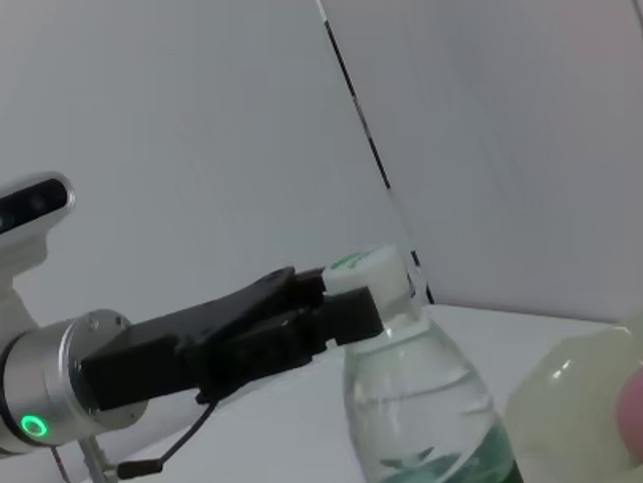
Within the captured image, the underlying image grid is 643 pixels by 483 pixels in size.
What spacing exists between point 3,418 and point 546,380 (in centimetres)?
30.8

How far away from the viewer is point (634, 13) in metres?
0.62

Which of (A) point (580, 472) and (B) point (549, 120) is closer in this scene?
(A) point (580, 472)

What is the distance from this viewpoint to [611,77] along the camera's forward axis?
0.66 meters

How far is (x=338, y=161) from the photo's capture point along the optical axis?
0.98 metres

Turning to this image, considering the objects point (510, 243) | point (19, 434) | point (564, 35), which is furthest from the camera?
point (510, 243)

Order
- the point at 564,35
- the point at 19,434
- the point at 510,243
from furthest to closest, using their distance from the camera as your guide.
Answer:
the point at 510,243, the point at 564,35, the point at 19,434

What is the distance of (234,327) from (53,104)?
0.52 meters

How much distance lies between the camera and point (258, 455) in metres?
0.79

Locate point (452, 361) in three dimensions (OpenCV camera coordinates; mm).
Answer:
(53, 48, 395)

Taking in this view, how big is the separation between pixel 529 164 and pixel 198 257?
1.085 feet

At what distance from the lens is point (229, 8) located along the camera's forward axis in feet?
3.04

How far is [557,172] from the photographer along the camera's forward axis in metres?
0.76

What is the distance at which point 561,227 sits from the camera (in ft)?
2.56

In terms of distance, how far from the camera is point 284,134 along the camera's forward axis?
95.7 centimetres

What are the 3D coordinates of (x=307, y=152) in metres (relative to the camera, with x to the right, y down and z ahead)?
(-0.014, -0.090, 0.968)

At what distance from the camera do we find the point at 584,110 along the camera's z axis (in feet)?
2.30

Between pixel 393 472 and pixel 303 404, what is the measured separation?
1.568 ft

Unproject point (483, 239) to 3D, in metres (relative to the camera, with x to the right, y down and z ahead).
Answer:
(0.147, -0.002, 0.889)

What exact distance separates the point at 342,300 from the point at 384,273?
0.067 ft

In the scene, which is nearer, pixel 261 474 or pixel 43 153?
pixel 261 474

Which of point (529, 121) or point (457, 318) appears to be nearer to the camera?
point (529, 121)

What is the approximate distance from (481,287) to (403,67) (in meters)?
0.22
